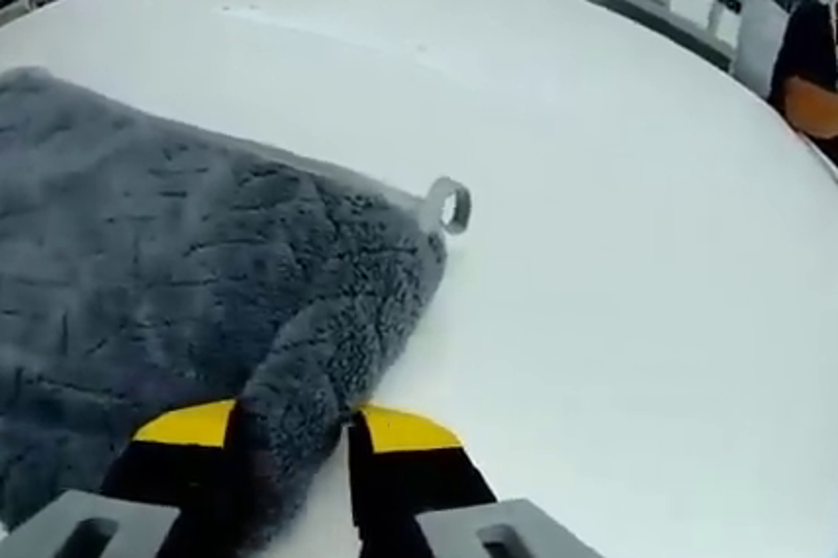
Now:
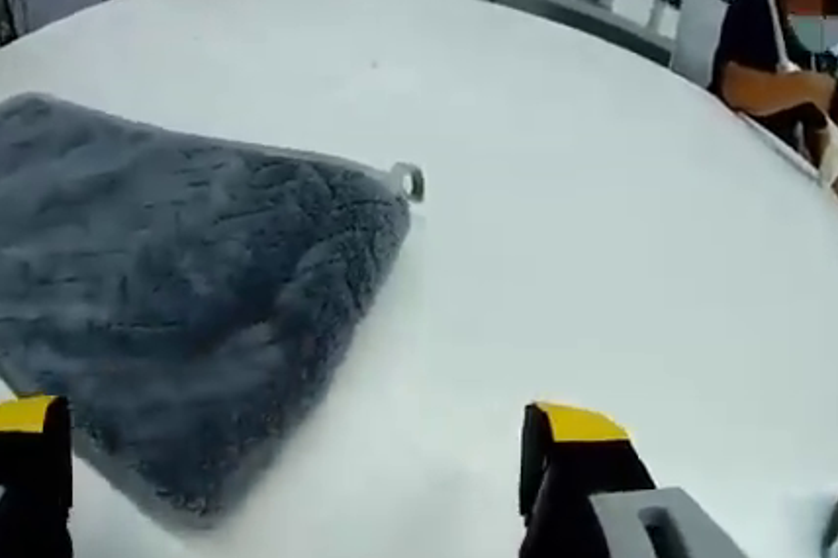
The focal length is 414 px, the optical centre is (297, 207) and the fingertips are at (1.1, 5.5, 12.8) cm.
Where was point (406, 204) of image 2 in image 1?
[442, 243]
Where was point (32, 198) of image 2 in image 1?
out of view
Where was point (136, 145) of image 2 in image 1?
[115, 136]
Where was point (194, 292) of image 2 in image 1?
[147, 359]
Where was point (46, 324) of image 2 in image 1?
out of view
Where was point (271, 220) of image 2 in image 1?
[253, 261]
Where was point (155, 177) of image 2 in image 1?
[125, 180]
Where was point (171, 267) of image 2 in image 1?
[124, 315]
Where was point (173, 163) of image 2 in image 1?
[148, 163]
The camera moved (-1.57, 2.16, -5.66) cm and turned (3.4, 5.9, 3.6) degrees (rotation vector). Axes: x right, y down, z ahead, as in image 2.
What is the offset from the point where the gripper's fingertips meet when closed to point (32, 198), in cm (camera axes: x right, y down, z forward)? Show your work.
Match in image 1: out of view, so can't triangulate
Depth ≈ 21.6 cm
Right of the camera ≈ -16.2 cm
Down from the camera ≈ -0.5 cm
Offset = (right, down, depth) - fingertips = (-16.2, -0.5, 21.6) - (1.1, 5.5, 12.8) = (-17.3, -6.0, 8.8) cm
Would the fingertips close on that exact spot? no
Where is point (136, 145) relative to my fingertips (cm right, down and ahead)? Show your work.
Match in image 1: (115, 136)
Lens distortion: small
Corrected for the turn = (115, 136) rotated by (-3.4, -5.9, -3.6) degrees = (60, 171)
Parallax in x = 60 - 136 = -76 px
Pixels from centre = 60 - 297 = -237 px
Depth = (focal length * move right - pixels from centre * move ahead) / parallax = (414 * (-1.57) - (-237) * (-5.66)) / (-76) = (-649.98 - 1341.42) / (-76) = -1991.4 / (-76) = 26.2 cm
Right of the camera ≈ -10.9 cm
Down from the camera ≈ -4.1 cm
Offset = (right, down, depth) - fingertips = (-10.9, -4.1, 26.2) - (1.1, 5.5, 12.8) = (-12.0, -9.6, 13.4) cm
Would the fingertips close on that exact spot? no
